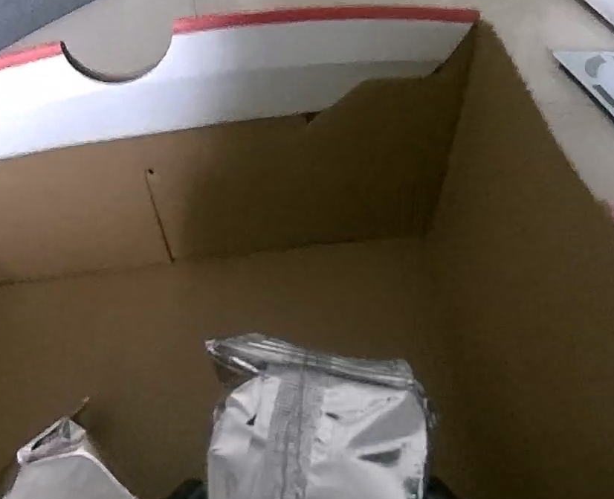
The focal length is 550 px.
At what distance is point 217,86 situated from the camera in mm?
177

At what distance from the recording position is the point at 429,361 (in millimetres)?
216

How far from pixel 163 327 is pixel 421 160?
0.408 feet

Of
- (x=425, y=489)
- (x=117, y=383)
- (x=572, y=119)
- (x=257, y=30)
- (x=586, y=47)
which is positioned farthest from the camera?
(x=586, y=47)

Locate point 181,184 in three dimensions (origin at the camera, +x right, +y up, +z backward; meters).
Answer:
(-0.048, 0.026, -0.209)

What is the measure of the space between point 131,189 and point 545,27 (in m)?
0.998

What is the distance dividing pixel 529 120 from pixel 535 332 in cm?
6.0

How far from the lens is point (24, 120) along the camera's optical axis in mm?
172

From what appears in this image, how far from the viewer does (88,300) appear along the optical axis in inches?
9.17

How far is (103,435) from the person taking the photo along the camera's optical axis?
19.6 centimetres

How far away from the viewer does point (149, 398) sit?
20.6 cm

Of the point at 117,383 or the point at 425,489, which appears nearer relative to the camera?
the point at 425,489

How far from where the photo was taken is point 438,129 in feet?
0.660

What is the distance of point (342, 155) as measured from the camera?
207 millimetres

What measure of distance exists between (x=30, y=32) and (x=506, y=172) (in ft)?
3.326

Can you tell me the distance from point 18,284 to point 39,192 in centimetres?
6.4

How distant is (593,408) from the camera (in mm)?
115

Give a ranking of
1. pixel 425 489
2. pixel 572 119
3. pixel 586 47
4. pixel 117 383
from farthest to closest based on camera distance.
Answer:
1. pixel 586 47
2. pixel 572 119
3. pixel 117 383
4. pixel 425 489

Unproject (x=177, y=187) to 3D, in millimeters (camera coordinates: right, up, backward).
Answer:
(-50, 25, -210)

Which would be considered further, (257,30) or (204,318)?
(204,318)

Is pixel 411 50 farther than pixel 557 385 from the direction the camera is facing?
Yes

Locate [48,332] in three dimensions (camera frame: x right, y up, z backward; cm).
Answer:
(-11.4, -3.3, -22.4)

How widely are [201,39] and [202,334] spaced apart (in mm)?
118
